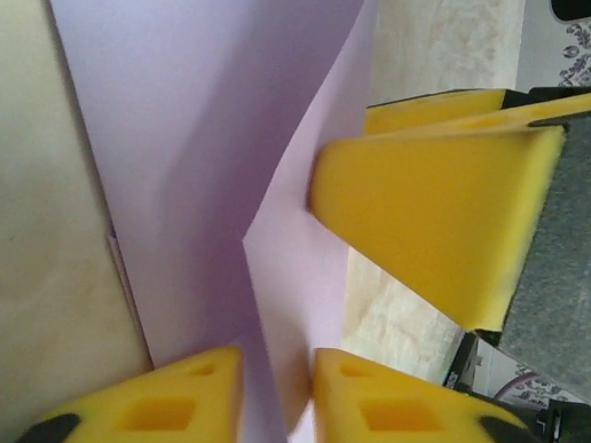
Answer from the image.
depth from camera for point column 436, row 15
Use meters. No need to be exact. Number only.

0.21

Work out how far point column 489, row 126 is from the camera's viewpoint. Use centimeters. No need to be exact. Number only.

8

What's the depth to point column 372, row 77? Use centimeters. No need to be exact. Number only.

15

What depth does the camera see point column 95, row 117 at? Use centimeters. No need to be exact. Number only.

7

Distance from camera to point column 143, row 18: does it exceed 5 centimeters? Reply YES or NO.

YES.

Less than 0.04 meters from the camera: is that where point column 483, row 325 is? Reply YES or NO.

NO.

